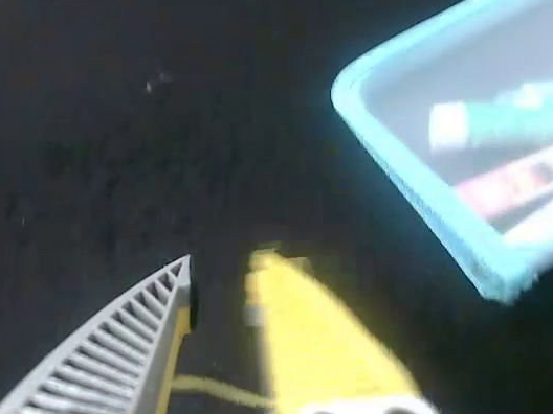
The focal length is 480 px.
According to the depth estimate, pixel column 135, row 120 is 0.28 meters from the camera.
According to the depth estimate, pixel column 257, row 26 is 0.31 meters from the camera.
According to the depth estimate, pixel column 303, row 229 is 0.22 meters from the camera.
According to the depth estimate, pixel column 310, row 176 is 0.23 meters from the camera.
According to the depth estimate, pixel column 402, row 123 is 0.24 meters from the camera.
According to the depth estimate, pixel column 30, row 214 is 0.25 meters from the camera.
